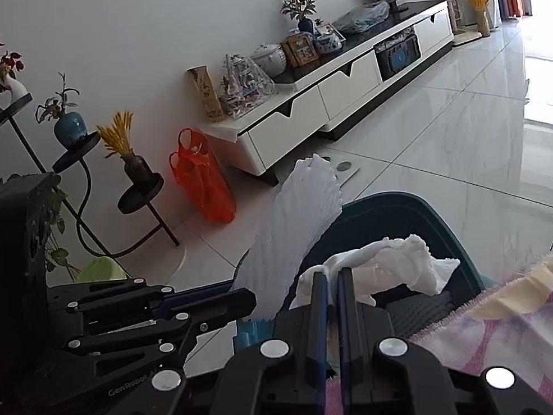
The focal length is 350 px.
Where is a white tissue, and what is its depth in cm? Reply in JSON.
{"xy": [305, 207], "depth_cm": 20.8}
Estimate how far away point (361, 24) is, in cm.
197.4
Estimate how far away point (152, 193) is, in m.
1.305
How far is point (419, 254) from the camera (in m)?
0.133
